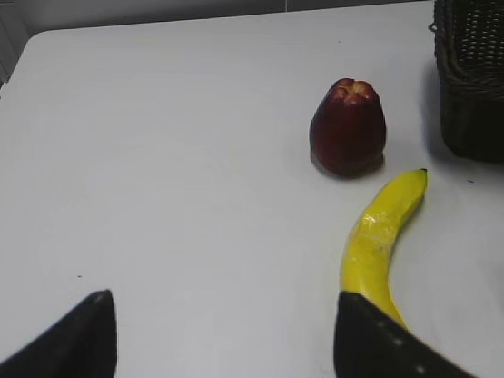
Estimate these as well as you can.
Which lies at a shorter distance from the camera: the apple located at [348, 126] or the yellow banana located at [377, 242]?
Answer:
yellow banana
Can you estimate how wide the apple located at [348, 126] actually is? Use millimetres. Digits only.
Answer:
68
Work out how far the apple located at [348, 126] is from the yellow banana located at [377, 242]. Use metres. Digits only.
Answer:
0.115
